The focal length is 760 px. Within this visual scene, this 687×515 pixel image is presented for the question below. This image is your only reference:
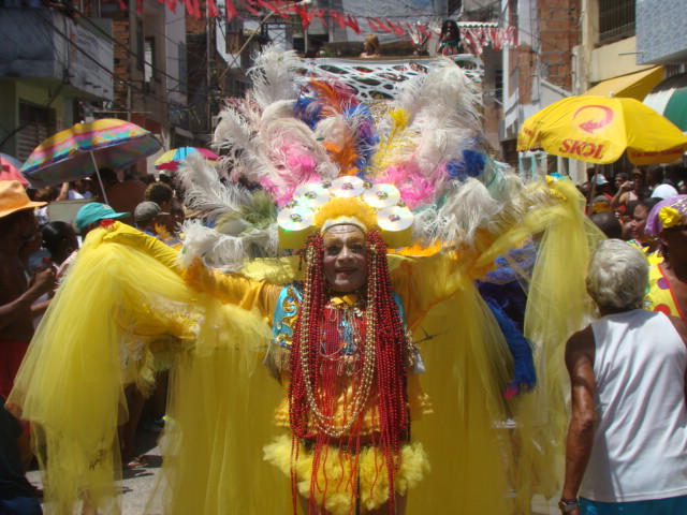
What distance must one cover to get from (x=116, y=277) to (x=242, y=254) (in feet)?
1.88

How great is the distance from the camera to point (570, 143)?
5879 mm

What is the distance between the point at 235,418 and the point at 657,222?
2350mm

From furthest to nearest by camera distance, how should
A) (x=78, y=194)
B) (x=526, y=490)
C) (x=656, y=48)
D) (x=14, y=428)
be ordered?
(x=656, y=48), (x=78, y=194), (x=526, y=490), (x=14, y=428)

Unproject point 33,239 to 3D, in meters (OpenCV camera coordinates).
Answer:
(-1.91, -0.11, 4.66)

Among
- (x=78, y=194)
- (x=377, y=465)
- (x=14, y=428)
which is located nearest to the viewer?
(x=14, y=428)

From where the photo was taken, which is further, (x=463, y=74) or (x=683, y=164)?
(x=683, y=164)

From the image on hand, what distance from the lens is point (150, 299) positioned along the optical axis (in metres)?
3.49

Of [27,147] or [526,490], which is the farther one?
[27,147]

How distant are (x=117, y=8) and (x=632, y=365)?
20.9 metres

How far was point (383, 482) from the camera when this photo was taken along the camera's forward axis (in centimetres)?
314

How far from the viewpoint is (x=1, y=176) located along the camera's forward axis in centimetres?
509

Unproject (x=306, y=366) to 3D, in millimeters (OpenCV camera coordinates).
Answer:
(-157, 462, 3207)

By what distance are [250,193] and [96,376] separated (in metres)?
1.14

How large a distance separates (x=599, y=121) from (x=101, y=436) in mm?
4357

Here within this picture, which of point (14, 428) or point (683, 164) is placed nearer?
point (14, 428)

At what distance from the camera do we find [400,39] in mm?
21953

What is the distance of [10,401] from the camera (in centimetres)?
342

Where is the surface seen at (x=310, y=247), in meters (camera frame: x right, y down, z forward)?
(-0.14, -0.05, 3.35)

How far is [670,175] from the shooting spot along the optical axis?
1005 cm

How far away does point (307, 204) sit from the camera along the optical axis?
350 centimetres

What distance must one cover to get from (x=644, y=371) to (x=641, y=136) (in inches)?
138

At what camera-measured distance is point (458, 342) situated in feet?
12.9
